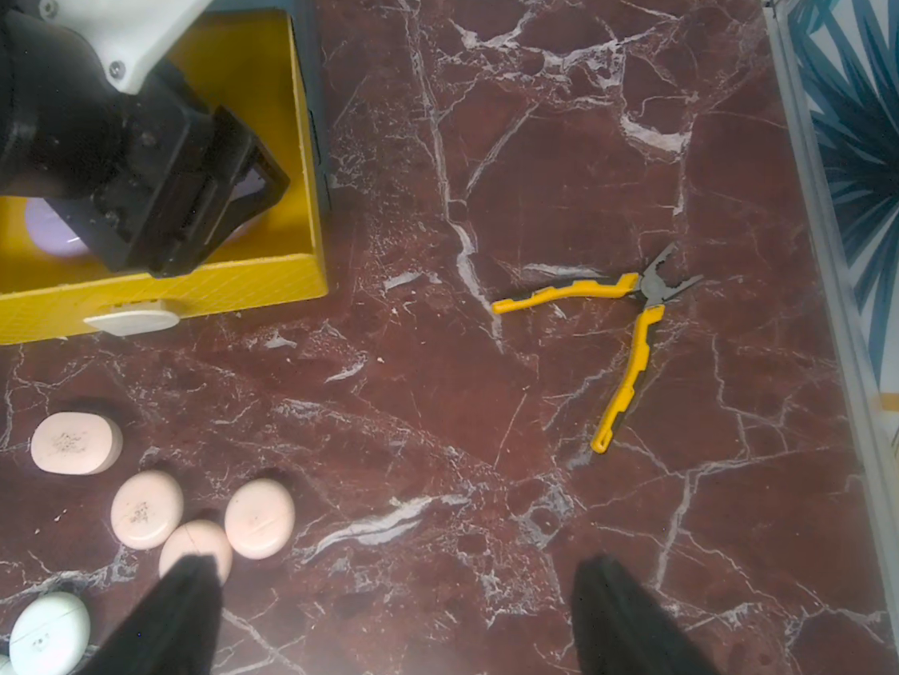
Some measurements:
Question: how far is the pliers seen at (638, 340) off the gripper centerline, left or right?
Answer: About 0.193 metres right.

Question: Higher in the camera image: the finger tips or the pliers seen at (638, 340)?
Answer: In the camera image, the pliers seen at (638, 340) appears higher than the finger tips.

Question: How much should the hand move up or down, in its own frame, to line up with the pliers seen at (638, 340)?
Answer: Move 0.149 metres down.

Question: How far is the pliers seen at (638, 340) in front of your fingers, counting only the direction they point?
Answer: Estimated 0.302 metres.

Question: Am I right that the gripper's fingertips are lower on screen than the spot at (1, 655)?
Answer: No.

